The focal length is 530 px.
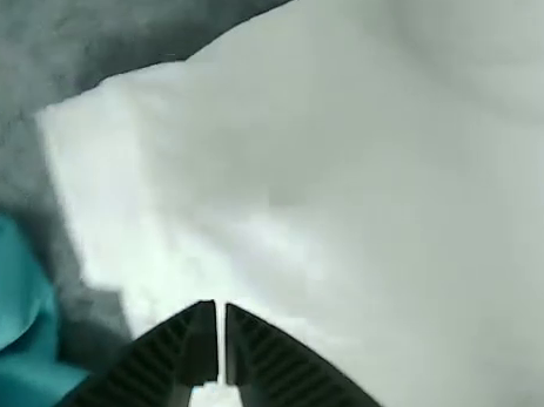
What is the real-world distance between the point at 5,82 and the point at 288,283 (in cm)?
12.0

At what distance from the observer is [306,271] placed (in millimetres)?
193

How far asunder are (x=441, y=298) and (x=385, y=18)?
100 millimetres

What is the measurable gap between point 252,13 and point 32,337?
0.441 feet

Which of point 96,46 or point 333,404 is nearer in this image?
point 333,404

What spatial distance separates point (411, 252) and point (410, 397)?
5.8 cm

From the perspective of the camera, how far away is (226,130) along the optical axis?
0.183 meters

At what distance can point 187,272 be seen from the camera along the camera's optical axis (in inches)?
7.57

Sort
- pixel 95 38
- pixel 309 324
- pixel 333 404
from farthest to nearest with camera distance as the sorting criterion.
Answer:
1. pixel 309 324
2. pixel 95 38
3. pixel 333 404

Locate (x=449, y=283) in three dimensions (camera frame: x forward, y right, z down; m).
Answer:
(0.195, 0.064, 0.029)

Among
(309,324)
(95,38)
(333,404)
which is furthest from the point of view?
(309,324)

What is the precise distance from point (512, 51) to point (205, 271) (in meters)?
0.128

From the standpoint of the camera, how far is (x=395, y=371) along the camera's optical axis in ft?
0.662

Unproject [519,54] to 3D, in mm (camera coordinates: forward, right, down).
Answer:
(180, 81, -49)

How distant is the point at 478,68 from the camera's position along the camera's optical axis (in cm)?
18.0

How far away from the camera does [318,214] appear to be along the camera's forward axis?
0.619 feet

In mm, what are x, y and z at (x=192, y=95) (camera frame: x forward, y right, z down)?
(180, -27, -37)

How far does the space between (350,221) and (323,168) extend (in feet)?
0.070

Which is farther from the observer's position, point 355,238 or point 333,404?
point 355,238

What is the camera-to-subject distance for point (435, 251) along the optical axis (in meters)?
0.192

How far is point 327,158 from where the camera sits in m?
0.185

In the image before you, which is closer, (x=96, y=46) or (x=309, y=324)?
(x=96, y=46)

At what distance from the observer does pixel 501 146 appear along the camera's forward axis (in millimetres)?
185
